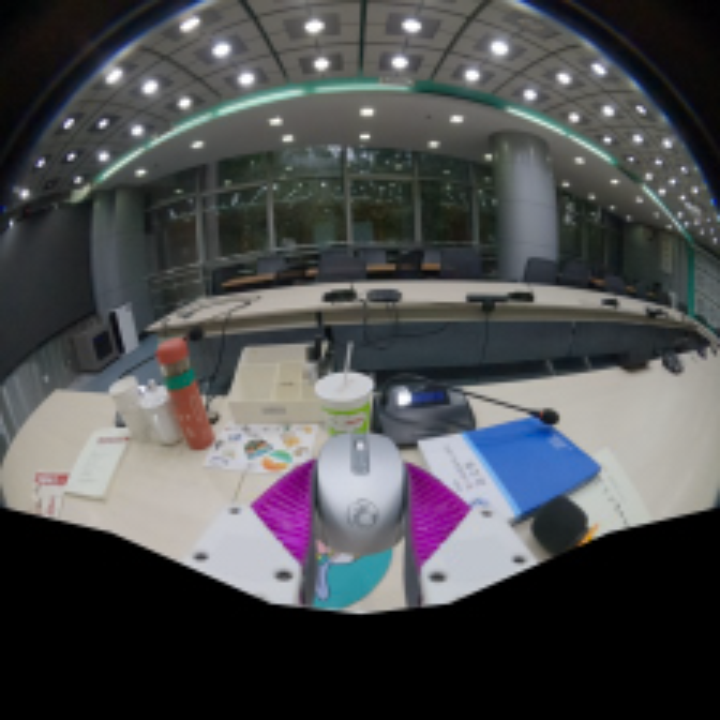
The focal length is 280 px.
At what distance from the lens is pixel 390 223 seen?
15.456 feet

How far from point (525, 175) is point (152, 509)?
451.6cm

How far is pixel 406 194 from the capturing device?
4.507 m

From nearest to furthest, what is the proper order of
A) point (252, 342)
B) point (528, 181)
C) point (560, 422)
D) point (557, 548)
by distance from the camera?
point (557, 548) → point (560, 422) → point (252, 342) → point (528, 181)

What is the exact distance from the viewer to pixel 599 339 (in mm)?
2208

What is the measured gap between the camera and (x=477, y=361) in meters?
2.356

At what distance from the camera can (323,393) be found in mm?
419

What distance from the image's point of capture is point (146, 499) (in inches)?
13.21

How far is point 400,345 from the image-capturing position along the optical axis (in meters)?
2.264

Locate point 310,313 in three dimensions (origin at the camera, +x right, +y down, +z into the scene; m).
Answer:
(-0.288, -0.262, 1.581)

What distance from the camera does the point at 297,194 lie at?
421.7cm

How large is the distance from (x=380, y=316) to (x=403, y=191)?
4.120 meters

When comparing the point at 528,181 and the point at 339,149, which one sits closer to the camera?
the point at 528,181

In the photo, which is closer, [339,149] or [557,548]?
[557,548]

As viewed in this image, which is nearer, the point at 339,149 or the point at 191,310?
the point at 191,310

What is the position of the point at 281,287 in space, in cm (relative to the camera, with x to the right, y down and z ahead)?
(-75.1, -67.8, 254.1)

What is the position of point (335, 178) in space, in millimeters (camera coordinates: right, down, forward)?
(-432, -3173, 4193)

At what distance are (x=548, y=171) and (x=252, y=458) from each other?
4580mm

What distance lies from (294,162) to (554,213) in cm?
429.8

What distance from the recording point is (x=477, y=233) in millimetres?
4919

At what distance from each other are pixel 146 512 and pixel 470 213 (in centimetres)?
601.6

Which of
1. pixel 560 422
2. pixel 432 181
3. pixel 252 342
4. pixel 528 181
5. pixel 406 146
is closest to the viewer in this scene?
pixel 560 422

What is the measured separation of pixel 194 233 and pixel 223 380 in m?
3.561
